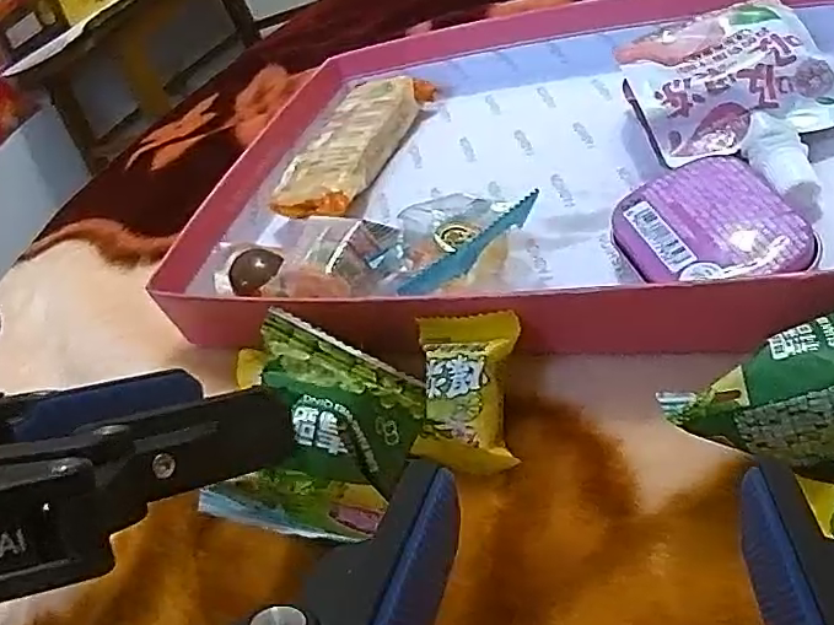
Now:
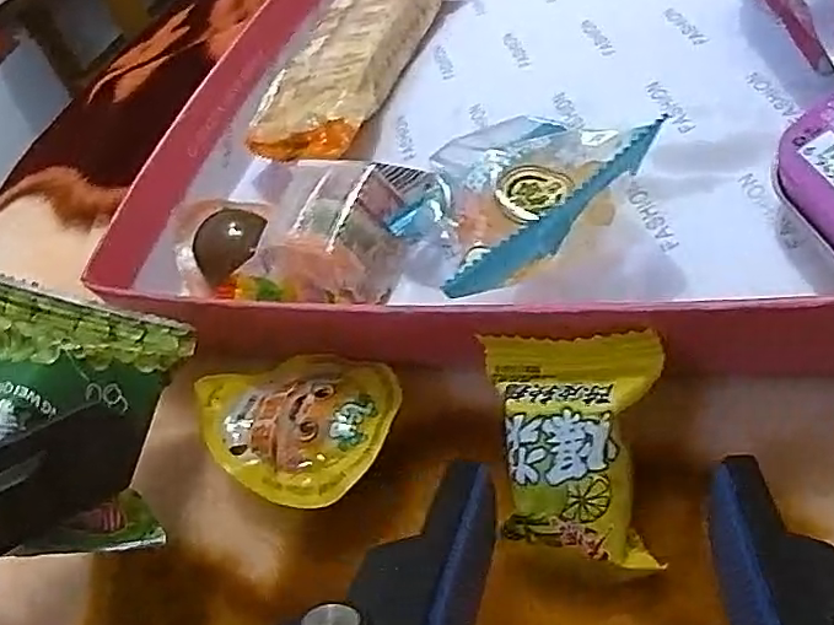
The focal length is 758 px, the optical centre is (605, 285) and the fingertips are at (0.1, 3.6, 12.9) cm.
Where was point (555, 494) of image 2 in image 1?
[450, 404]
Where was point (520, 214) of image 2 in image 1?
[447, 249]
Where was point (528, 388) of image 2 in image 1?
[440, 346]
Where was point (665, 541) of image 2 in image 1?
[521, 447]
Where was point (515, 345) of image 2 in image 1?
[436, 323]
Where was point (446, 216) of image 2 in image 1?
[405, 256]
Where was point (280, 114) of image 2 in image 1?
[296, 186]
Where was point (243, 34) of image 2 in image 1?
[268, 127]
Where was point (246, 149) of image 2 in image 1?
[269, 209]
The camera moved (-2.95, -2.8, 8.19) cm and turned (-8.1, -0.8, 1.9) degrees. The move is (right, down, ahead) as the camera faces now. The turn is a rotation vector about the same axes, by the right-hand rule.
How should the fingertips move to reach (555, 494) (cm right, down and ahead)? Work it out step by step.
In image 1: (450, 404)
Lens distortion: small
With the camera's turn undone = (450, 404) rotated by (8.1, 0.8, -1.9) degrees = (465, 301)
Parallax in y = 301 - 494 = -193 px
Pixels from centre = 301 - 285 = 16 px
Depth = (focal length * move down - pixels from centre * move ahead) / parallax = (758 * (-2.8) - 16 * 8.19) / (-193) = (-2122.4 - 131.04) / (-193) = -2253.44 / (-193) = 11.7 cm
Right of the camera = (x - centre x) * depth / focal length = (555 - 605) * 11.7 / 758 = -0.8 cm
Down from the camera = (y - centre y) * depth / focal length = (494 - 285) * 11.7 / 758 = 3.2 cm
Offset = (right, down, depth) - fingertips = (-0.8, 3.2, 11.7) - (0.1, 3.6, 12.9) = (-0.9, -0.4, -1.2) cm
Between the fingers? yes
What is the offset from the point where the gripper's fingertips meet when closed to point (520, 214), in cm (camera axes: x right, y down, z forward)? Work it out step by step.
In image 1: (447, 249)
Lens distortion: small
With the camera's turn undone = (447, 249) rotated by (8.1, 0.8, -1.9) degrees = (453, 146)
Parallax in y = 146 - 214 = -68 px
Pixels from centre = 146 - 285 = -139 px
Depth = (focal length * move down - pixels from centre * move ahead) / parallax = (758 * (-2.8) - (-139) * 8.19) / (-68) = (-2122.4 - (-1138.41)) / (-68) = -983.99 / (-68) = 14.5 cm
Right of the camera = (x - centre x) * depth / focal length = (520 - 605) * 14.5 / 758 = -1.6 cm
Down from the camera = (y - centre y) * depth / focal length = (214 - 285) * 14.5 / 758 = -1.4 cm
Offset = (right, down, depth) - fingertips = (-1.6, -1.4, 14.5) - (0.1, 3.6, 12.9) = (-1.7, -5.0, 1.6) cm
Between the fingers? no
